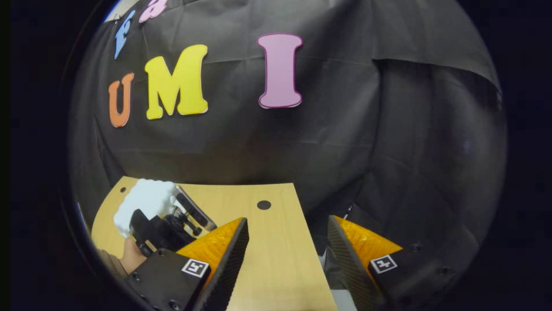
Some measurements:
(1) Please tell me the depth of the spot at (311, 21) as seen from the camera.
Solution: It's roughly 50.9 centimeters from the lens.
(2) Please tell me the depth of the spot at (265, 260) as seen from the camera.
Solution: It's roughly 43.0 centimeters from the lens.
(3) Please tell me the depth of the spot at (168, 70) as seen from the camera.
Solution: It's roughly 58.5 centimeters from the lens.
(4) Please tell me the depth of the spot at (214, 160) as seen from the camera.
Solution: It's roughly 74.7 centimeters from the lens.
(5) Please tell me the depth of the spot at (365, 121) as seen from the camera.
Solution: It's roughly 71.7 centimeters from the lens.
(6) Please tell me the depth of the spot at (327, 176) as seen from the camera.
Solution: It's roughly 80.8 centimeters from the lens.
